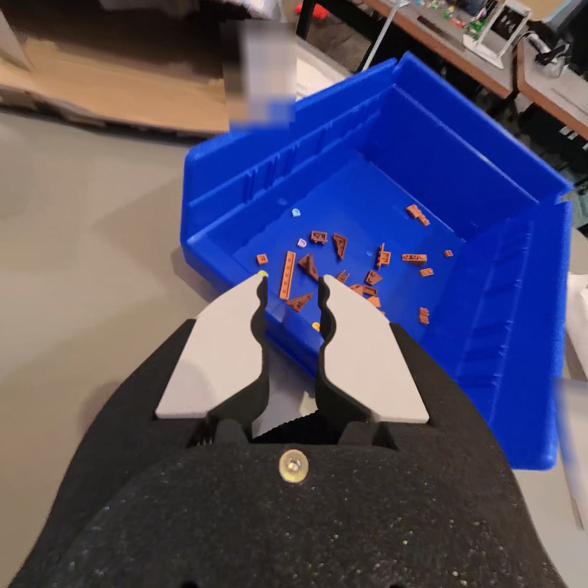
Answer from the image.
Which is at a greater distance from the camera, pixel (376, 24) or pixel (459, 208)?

Pixel (376, 24).

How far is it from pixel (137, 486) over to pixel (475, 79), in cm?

165.2 centimeters.

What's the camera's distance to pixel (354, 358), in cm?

7.9 centimeters.

